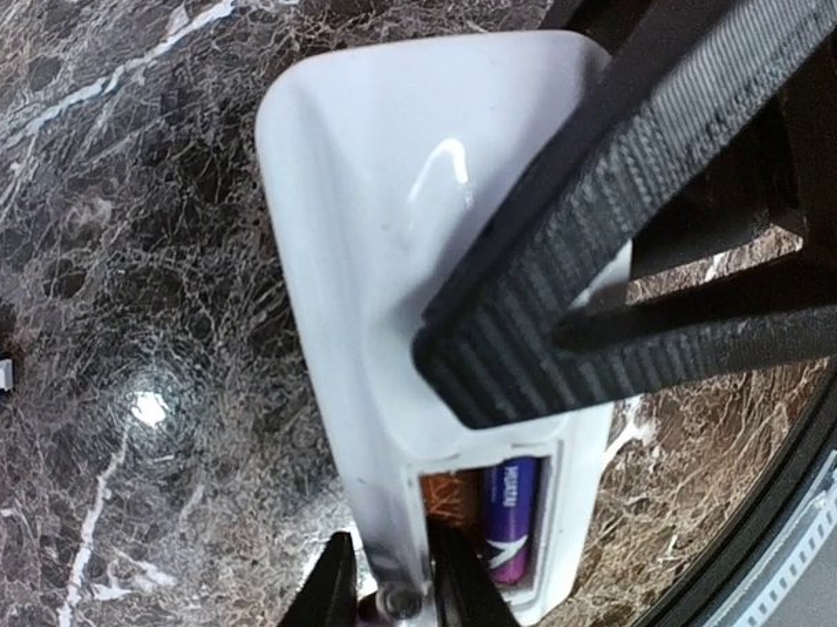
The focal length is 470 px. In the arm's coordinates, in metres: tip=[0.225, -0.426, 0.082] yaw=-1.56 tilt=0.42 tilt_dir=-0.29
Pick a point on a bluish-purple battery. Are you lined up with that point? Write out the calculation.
Bluish-purple battery: at (511, 481)
Going straight down, the gripper lands at: (396, 548)
Offset right in the image ~ 0.017 m
Offset up in the image ~ 0.023 m
Image right, in the arm's axes = (cos(yaw), sin(yaw)) = (cos(-1.56), sin(-1.56)) = (0.011, -1.000)
Image up, in the arm's axes = (-sin(yaw), cos(yaw)) = (1.000, 0.011)
Move = offset right * image right + offset up * image up = 0.017 * (0.011, -1.000) + 0.023 * (1.000, 0.011) = (0.023, -0.017) m
Goal = tip + move = (0.225, -0.426) + (0.023, -0.017) = (0.248, -0.443) m
Length of the move = sqrt(0.023**2 + (-0.017)**2) = 0.029 m
Lined up (within 0.02 m)? 0.029 >= 0.02, so no
